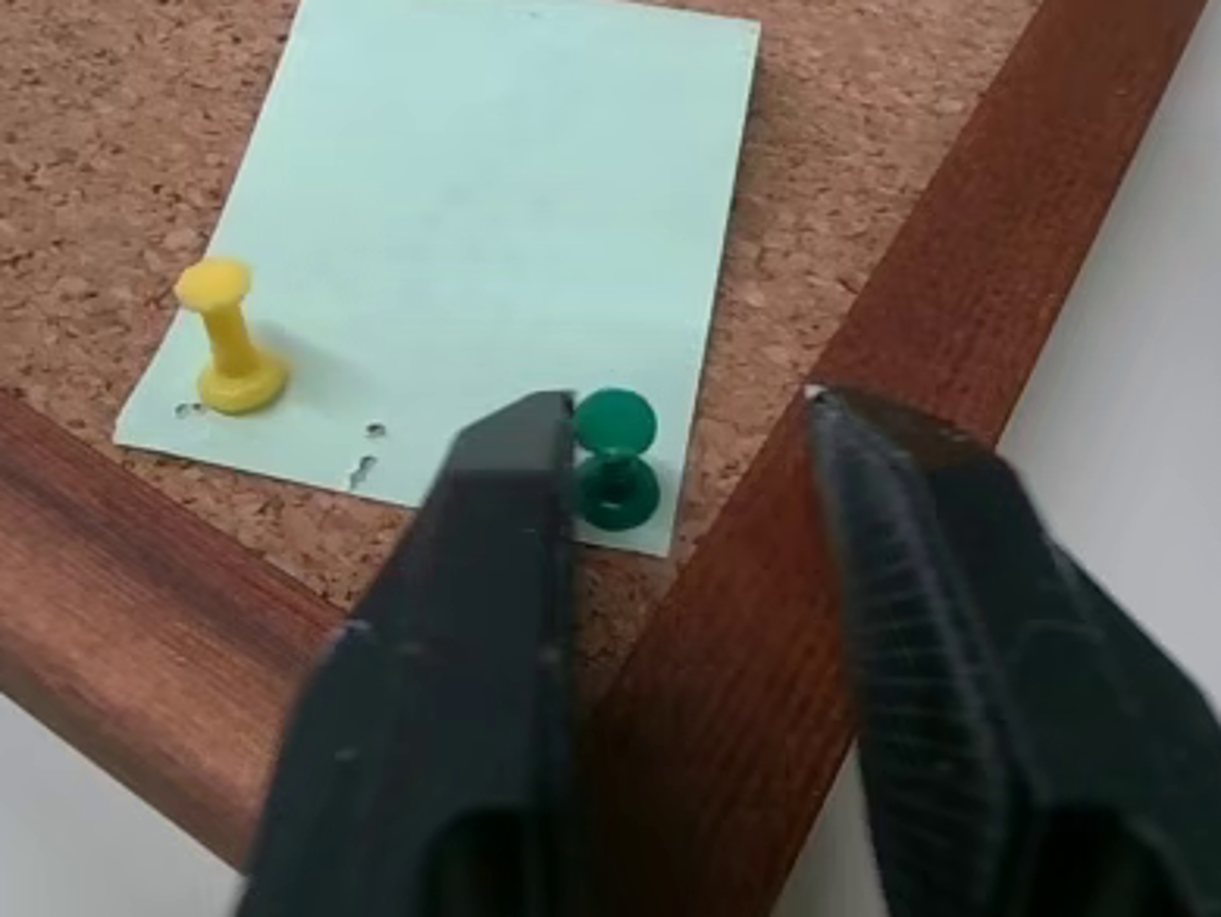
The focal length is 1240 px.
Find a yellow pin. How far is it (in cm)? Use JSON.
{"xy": [242, 380], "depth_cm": 11.0}
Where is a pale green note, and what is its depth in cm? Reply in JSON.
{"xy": [477, 208], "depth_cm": 12.7}
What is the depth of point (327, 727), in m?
0.065
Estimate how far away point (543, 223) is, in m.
0.126
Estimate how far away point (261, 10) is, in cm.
14.7
